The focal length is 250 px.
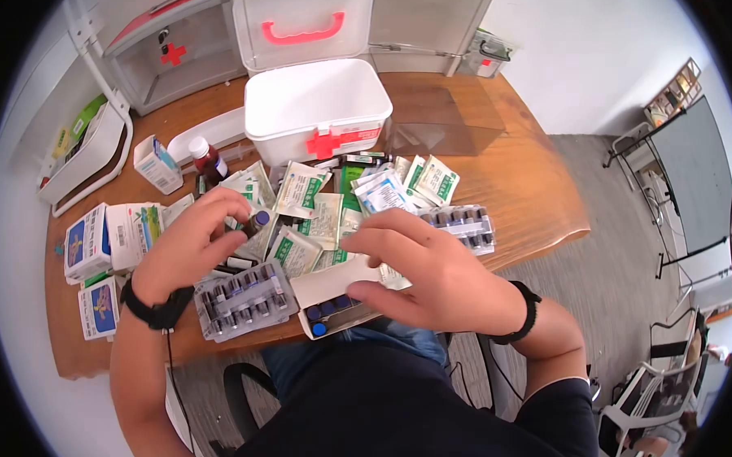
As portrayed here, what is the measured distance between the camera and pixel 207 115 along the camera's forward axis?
39.5 centimetres

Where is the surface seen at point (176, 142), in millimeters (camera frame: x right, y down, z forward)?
(-374, -171, 368)

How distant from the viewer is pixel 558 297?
1065 millimetres

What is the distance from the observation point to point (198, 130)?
0.366 m

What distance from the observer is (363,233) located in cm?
16.6

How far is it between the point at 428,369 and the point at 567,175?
597mm

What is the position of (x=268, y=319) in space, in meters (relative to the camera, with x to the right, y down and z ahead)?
(-0.130, 0.119, 0.297)

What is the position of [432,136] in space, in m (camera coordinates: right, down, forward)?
(0.126, -0.174, 0.439)

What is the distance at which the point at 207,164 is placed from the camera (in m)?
0.321

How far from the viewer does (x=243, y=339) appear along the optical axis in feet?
1.016

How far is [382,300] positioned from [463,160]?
1.243 ft

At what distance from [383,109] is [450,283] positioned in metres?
0.269

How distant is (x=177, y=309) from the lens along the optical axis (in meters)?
0.228

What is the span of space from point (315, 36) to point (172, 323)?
1.609 feet

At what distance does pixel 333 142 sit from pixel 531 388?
431mm

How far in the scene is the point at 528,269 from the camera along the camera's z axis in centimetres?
114.1

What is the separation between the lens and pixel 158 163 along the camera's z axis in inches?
11.06
